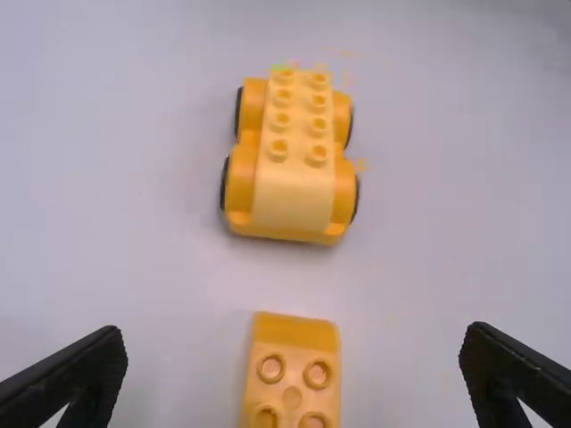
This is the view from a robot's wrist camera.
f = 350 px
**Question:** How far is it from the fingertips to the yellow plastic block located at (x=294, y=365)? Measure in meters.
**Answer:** 0.027 meters

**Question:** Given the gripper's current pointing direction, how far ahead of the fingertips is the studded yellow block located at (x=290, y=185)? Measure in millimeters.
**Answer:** 62 millimeters

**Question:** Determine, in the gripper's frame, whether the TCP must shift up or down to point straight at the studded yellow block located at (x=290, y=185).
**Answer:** up

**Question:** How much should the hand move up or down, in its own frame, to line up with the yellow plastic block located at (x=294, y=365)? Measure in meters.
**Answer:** 0.023 meters down

